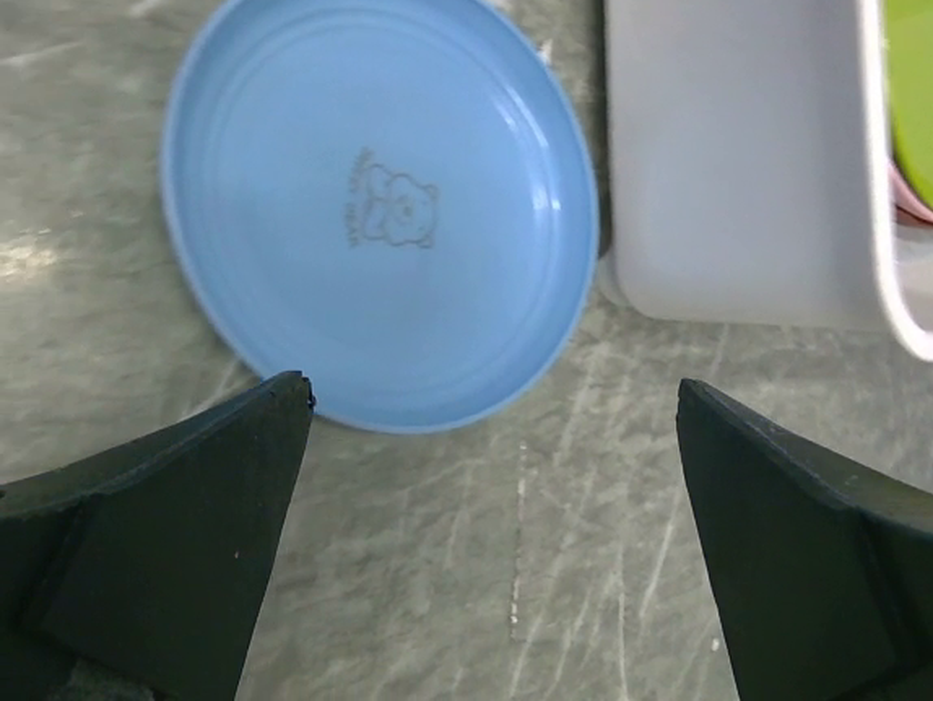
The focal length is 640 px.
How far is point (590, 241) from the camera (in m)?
0.33
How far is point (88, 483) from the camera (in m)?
0.08
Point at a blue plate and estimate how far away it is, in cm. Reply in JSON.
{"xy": [381, 184], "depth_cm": 28.6}
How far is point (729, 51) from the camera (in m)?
0.28
